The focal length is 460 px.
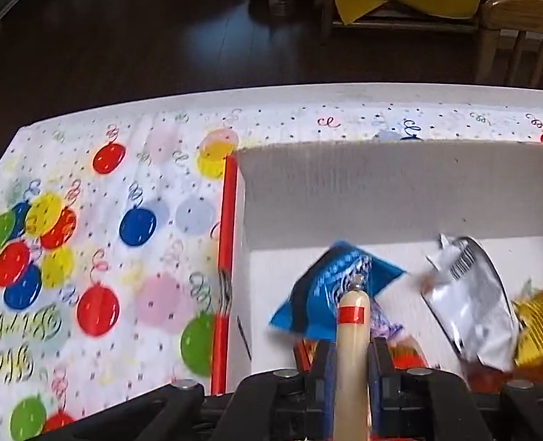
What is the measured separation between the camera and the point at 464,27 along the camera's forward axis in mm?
1839

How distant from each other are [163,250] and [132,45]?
2.074m

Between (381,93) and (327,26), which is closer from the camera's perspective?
(381,93)

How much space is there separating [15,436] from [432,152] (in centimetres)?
38.2

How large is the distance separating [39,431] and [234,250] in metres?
0.215

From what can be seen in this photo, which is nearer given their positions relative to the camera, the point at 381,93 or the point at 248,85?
the point at 381,93

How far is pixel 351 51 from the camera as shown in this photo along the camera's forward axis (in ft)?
6.410

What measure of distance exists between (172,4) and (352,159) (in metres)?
2.538

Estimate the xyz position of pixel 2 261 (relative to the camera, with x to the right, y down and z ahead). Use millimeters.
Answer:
(-269, 36, 402)

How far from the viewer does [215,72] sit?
192.5cm

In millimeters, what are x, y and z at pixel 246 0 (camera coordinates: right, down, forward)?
(-180, -1225, 2398)

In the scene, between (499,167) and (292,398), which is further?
(499,167)

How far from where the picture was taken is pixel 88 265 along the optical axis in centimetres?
39.0

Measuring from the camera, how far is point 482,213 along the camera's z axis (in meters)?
0.353

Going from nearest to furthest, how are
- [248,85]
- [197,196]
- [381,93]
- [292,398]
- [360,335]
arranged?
[292,398]
[360,335]
[197,196]
[381,93]
[248,85]

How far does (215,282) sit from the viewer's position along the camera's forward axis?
1.218 ft

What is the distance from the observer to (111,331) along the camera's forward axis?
348mm

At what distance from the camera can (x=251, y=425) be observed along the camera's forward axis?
78 mm

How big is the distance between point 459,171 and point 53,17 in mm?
3017

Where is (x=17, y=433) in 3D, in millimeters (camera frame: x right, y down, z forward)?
(-207, 159, 295)

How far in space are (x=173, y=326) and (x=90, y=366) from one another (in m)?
0.075

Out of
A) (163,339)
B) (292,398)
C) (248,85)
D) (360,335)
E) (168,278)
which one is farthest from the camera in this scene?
(248,85)

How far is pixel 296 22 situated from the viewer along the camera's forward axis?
2.166 metres
